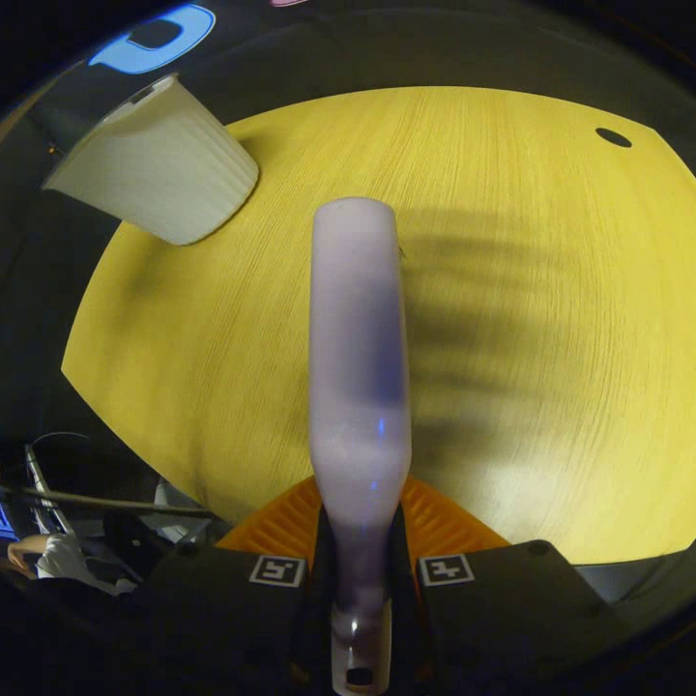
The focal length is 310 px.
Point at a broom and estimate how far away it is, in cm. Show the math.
Location: (357, 358)
Endpoints: (309, 447), (411, 445)
Span in pixels = √((411 - 309)² + (447 - 445)²) = 102 px
True span ≈ 3.2 cm
Distance = focal length · true span / span in pixels = 310 · 3.2 / 102 = 9.7 cm
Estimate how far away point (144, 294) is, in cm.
26.1
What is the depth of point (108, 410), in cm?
25.8
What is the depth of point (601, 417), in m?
0.122
